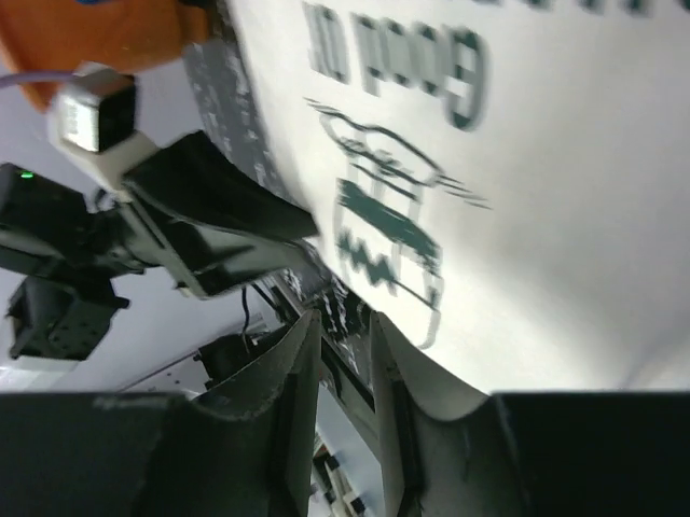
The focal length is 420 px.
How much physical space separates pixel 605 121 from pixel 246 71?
13.13 inches

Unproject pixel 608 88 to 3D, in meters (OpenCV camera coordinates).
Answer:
(0.059, -0.039, 0.094)

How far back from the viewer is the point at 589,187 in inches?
4.26

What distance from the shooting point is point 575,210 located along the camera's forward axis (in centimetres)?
11.4

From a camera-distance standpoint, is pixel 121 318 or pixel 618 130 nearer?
pixel 618 130

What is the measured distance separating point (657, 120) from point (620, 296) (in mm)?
51

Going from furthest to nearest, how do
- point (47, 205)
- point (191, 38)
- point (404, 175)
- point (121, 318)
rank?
point (121, 318) > point (191, 38) > point (47, 205) > point (404, 175)

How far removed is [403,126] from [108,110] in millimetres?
200

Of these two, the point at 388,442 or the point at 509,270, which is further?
the point at 509,270

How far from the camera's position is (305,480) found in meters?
0.11

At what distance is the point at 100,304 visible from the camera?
0.35 meters

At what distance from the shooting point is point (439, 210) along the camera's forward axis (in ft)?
0.55

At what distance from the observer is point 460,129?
5.50 inches

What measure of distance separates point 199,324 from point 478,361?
81.1 cm

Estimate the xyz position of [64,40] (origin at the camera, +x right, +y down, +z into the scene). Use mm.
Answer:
(-230, -180, 337)

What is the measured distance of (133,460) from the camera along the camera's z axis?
0.105ft

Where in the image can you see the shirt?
(561, 214)

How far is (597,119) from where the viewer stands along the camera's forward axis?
3.90 inches
